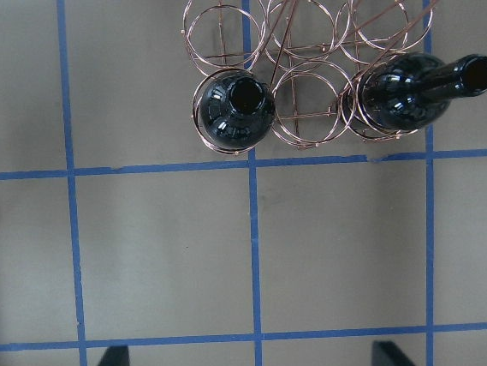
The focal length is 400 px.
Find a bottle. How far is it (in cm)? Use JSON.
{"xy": [236, 105], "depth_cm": 27.5}
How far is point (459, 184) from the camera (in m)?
0.531
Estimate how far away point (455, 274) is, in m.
0.541
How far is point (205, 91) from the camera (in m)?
0.373
